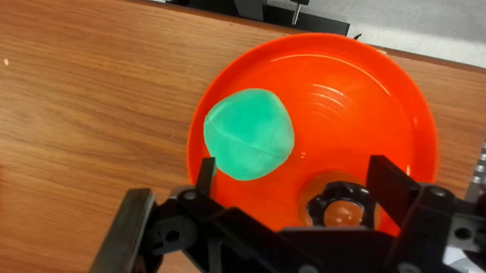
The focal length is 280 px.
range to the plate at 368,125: 22.2 centimeters
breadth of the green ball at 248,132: 5.9 centimeters
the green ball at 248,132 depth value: 18.2 centimeters
